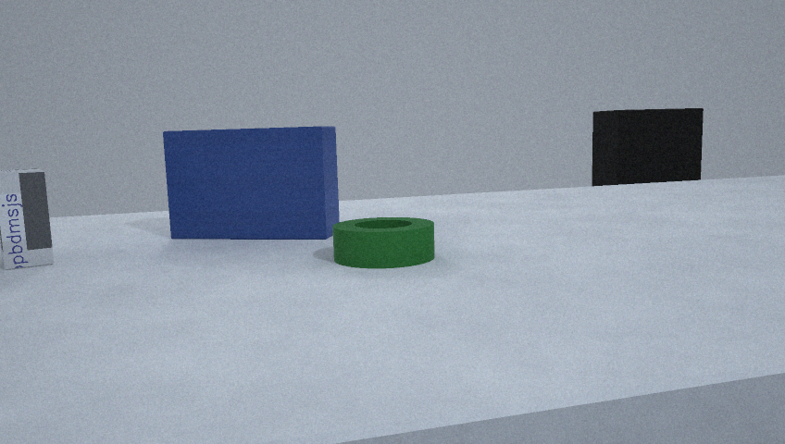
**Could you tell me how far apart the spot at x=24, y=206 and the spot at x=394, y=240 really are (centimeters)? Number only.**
20.6

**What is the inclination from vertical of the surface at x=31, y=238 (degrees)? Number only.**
0

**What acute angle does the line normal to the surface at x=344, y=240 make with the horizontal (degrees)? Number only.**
0

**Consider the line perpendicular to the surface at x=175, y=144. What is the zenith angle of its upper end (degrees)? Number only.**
90

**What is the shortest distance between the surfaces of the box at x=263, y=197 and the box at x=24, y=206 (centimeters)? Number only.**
7.8

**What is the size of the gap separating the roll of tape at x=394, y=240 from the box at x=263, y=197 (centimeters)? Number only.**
4.9

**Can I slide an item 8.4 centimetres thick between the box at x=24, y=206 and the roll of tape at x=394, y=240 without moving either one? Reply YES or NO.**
YES

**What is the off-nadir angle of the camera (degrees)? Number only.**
82

